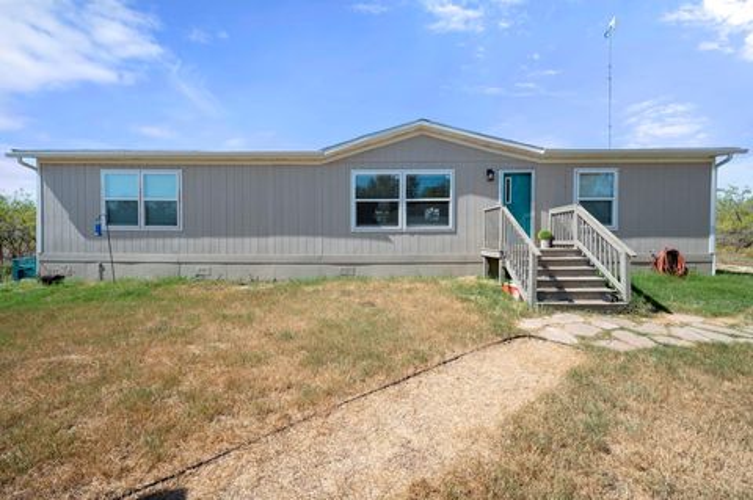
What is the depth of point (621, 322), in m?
5.30
